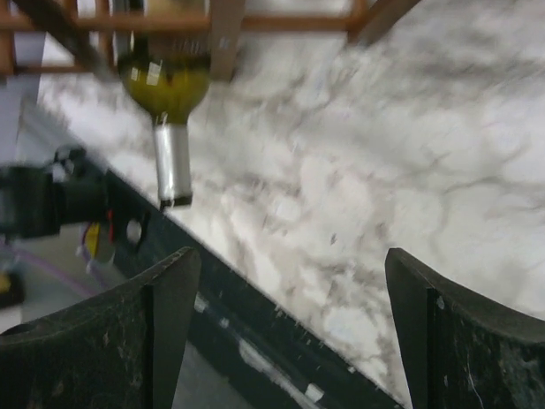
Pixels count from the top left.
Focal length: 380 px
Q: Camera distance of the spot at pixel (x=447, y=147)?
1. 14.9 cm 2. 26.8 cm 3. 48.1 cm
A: 2.
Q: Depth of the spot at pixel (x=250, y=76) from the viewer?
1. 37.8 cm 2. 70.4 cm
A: 1.
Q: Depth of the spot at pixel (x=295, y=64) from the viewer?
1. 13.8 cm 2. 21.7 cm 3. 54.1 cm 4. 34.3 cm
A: 4.
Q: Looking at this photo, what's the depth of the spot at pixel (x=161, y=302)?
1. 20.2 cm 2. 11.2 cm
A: 2.
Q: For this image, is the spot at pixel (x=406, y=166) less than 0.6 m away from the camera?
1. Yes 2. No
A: 1.
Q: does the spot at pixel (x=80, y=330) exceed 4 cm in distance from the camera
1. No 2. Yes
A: 2.
